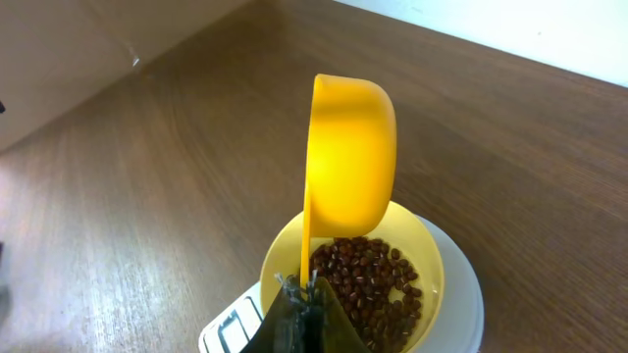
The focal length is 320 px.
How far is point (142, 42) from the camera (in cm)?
78.2
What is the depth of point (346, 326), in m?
0.064
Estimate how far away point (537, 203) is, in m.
0.281
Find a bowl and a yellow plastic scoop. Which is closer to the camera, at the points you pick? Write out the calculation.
Bowl: at (402, 230), depth: about 23.2 cm
Yellow plastic scoop: at (351, 141), depth: about 10.5 cm
Depths: 10.5 < 23.2
Closer to the camera: yellow plastic scoop
